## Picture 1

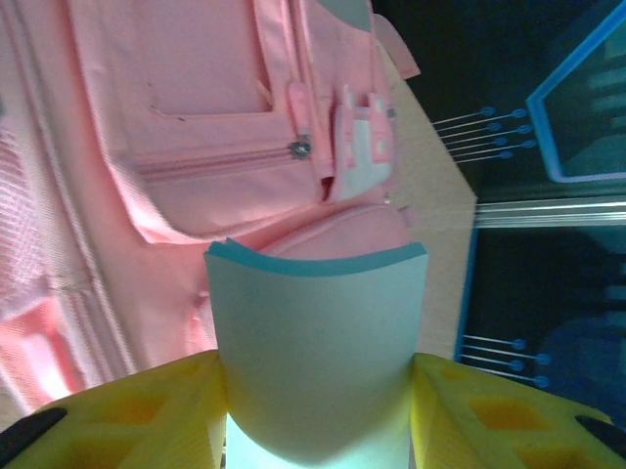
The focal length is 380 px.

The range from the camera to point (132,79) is 15.1 cm.
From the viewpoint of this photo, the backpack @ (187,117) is 16.9 cm away.
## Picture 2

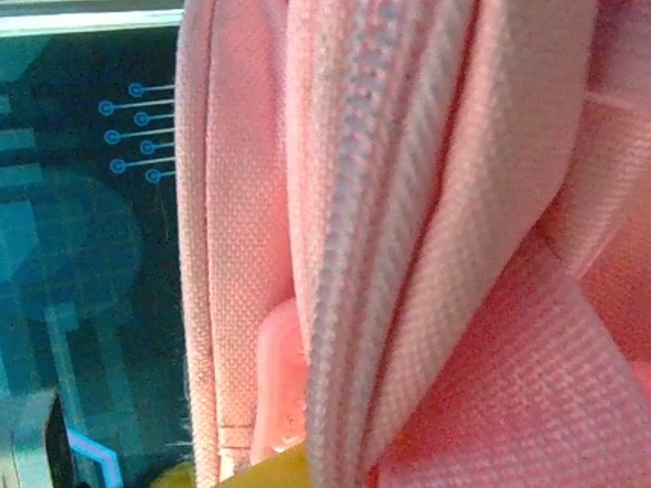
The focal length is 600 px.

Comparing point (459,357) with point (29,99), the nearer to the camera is point (459,357).
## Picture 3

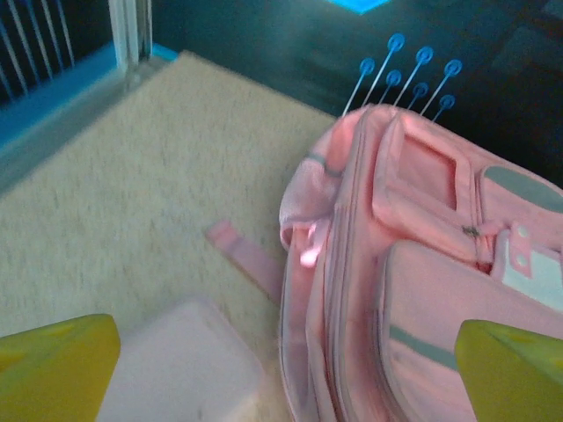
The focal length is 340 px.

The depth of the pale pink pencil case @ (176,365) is 22.3 cm.
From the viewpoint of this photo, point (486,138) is 44.9 cm away.
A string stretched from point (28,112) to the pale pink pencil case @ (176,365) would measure 33.4 cm.
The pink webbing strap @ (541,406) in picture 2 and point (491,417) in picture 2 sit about 0.6 cm from each other.
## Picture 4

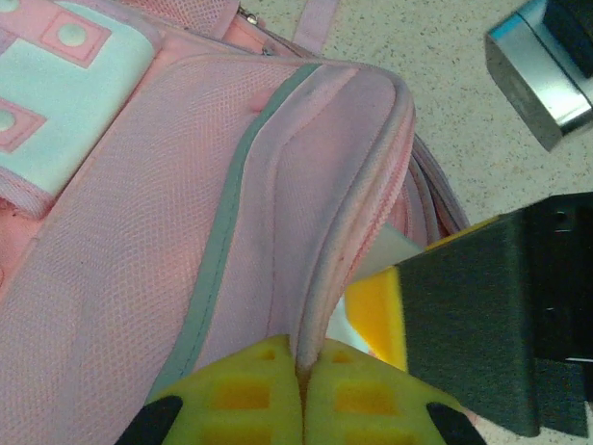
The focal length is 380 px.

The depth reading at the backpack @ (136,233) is 16.0 cm.
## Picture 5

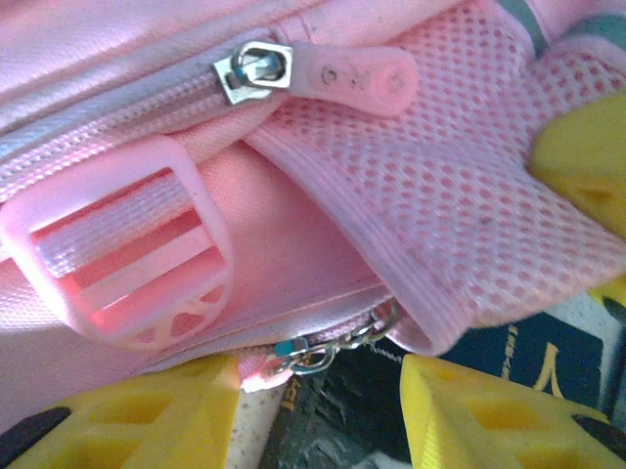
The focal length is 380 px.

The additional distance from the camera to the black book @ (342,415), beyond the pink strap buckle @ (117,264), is 6.9 cm.
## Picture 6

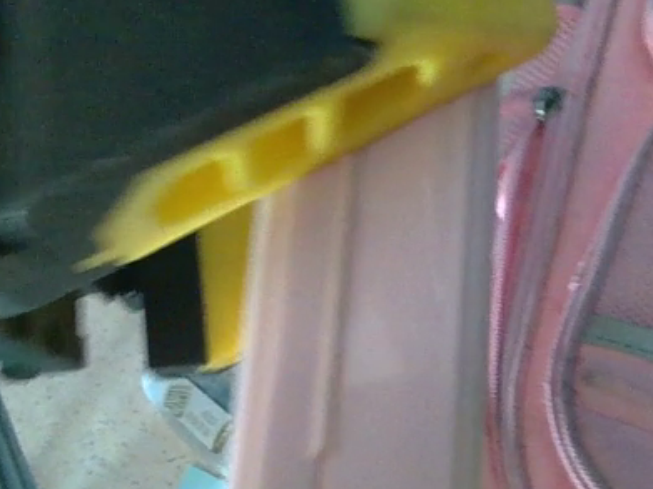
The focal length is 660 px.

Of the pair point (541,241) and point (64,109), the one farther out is point (541,241).
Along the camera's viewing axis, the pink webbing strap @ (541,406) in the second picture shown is 6.4 cm out.
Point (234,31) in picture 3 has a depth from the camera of 45.3 cm.
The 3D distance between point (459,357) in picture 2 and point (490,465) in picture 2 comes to 1.3 cm.
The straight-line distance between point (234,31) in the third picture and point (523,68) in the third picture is 35.2 cm.
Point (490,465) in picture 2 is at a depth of 6.3 cm.
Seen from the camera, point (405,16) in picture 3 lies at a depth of 38.2 cm.
